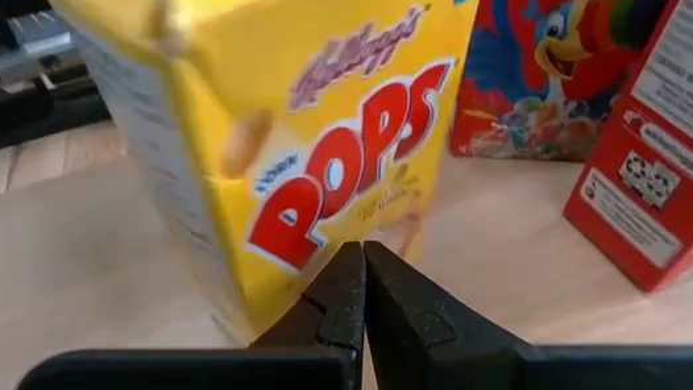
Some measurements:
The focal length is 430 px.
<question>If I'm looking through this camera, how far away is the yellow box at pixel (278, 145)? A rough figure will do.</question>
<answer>8 centimetres</answer>
